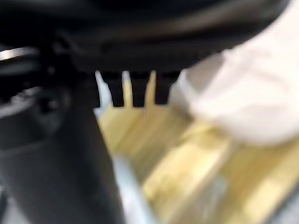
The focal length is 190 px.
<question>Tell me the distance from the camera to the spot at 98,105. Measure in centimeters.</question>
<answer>about 11cm</answer>
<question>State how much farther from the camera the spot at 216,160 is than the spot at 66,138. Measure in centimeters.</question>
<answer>about 17cm</answer>
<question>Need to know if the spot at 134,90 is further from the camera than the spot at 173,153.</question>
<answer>no</answer>
